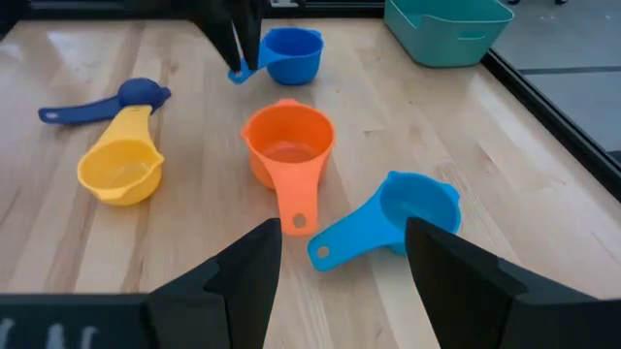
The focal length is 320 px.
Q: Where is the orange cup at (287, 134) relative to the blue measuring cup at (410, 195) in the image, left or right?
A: left
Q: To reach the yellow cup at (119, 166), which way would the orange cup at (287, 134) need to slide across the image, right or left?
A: left
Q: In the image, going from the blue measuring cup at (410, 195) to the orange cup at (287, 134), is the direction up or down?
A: up
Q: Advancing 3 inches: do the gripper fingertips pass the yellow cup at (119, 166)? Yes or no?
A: no
